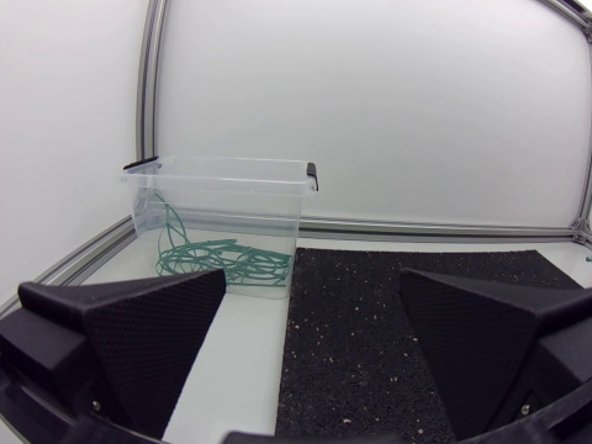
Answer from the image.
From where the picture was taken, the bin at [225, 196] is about 33.1 centimetres away.
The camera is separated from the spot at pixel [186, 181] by 31.9 centimetres.
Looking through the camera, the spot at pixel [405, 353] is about 27.7 centimetres away.
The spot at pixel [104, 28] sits 34.3 centimetres from the camera.
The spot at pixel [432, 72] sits 51.8 centimetres from the camera.
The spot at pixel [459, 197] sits 61.7 centimetres from the camera.
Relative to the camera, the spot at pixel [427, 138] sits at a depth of 57.4 centimetres.
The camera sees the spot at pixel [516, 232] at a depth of 59.6 centimetres.
